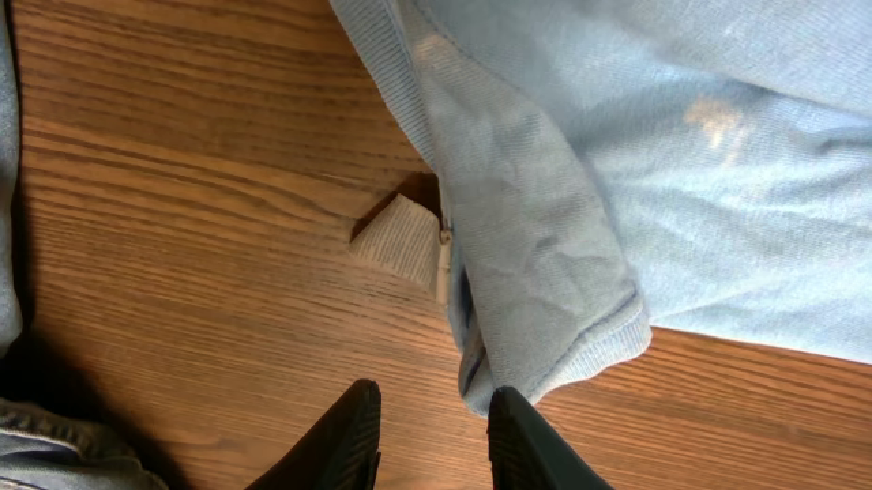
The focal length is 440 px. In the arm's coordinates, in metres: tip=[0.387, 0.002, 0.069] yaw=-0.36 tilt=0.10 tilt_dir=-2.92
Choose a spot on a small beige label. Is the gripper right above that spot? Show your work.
Small beige label: pixel (398, 242)
Going straight down, the gripper lands at: (450, 249)
Offset right in the image ≈ -0.019 m
Offset up in the image ≈ -0.001 m
Image right, in the arm's axes = (cos(yaw), sin(yaw)) = (cos(-0.36), sin(-0.36)) = (0.936, -0.352)
Image up, in the arm's axes = (-sin(yaw), cos(yaw)) = (0.352, 0.936)
Move = offset right × image right + offset up × image up = -0.019 × (0.936, -0.352) + (-0.001) × (0.352, 0.936) = (-0.018, 0.006) m
Target = tip + move = (0.387, 0.002) + (-0.018, 0.006) = (0.369, 0.008) m
Length of the move = √((-0.018)² + 0.006²) = 0.019 m
Lined up (within 0.02 m)? 0.019 < 0.02, so yes
